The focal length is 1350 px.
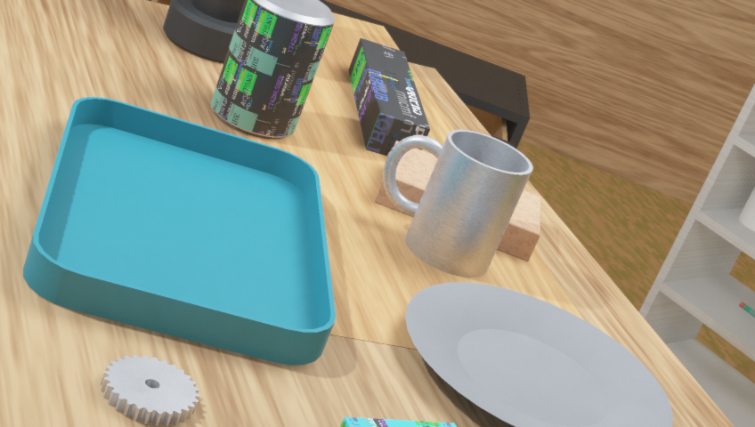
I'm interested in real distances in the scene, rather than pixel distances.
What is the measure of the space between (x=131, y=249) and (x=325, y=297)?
0.418 ft

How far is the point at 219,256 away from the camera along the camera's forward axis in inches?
35.29

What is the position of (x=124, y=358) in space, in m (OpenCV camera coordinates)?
(-0.139, 0.080, 0.744)

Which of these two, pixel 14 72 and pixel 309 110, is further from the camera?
pixel 309 110

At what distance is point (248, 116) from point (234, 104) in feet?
0.049

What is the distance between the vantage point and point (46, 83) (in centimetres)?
105.6

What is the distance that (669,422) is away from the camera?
2.912 ft

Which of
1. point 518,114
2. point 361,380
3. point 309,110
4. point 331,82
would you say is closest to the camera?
point 361,380

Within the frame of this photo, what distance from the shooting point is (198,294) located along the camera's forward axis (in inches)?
33.15

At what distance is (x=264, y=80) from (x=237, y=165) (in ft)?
0.278

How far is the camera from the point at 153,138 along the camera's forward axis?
102.4 centimetres

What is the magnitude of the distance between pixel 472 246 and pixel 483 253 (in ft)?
0.043

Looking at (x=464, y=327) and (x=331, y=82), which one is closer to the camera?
(x=464, y=327)

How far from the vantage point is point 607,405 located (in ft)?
2.964

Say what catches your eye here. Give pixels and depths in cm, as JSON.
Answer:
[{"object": "mug", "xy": [460, 199], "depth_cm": 98.6}, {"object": "box", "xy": [385, 97], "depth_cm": 119.8}]

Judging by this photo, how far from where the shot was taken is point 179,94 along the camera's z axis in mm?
1132

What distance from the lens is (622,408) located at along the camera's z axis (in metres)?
0.898

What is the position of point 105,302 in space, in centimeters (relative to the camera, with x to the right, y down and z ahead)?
(-15.7, 5.2, 78.1)
